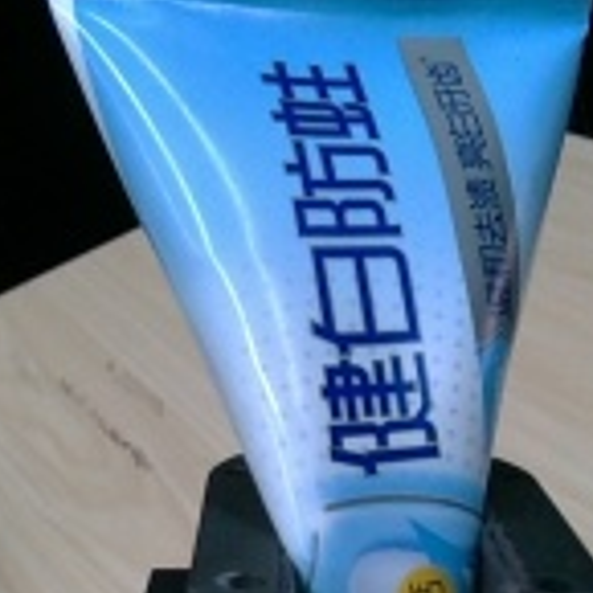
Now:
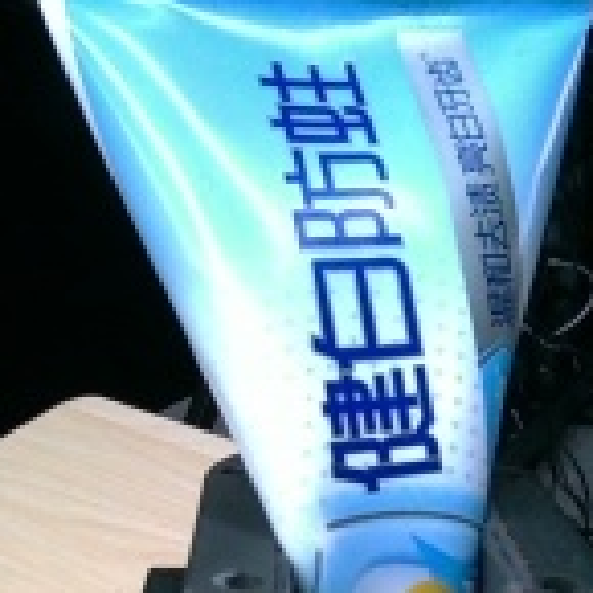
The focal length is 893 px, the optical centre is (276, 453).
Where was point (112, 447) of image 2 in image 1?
hidden
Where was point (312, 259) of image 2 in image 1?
moved
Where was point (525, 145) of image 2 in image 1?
moved
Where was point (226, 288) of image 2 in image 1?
moved
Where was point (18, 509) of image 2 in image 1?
hidden
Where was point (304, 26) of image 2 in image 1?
moved
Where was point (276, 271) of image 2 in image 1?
moved
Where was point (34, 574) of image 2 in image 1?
hidden
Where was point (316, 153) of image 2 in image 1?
moved
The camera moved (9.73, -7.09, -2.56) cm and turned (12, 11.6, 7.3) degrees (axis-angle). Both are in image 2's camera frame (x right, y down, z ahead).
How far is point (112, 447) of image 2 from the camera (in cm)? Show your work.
Same point in image 1: hidden, so can't triangulate
Depth by eye ≈ 60.9 cm
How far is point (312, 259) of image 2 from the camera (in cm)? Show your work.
Same point in image 1: it moved, so can't triangulate
Depth by eye ≈ 8.1 cm
